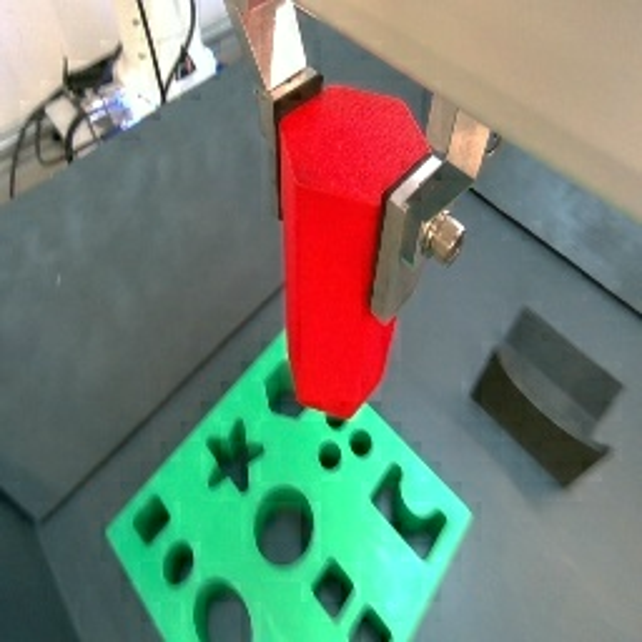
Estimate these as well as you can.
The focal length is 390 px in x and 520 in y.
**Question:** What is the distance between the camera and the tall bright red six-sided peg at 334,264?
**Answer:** 12.6 cm

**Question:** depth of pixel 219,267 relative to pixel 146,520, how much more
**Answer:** 12.3 cm

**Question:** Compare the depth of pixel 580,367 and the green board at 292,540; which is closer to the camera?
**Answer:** the green board at 292,540

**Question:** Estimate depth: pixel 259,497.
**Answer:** 35.2 cm

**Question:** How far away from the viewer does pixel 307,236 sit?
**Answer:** 12.2 cm

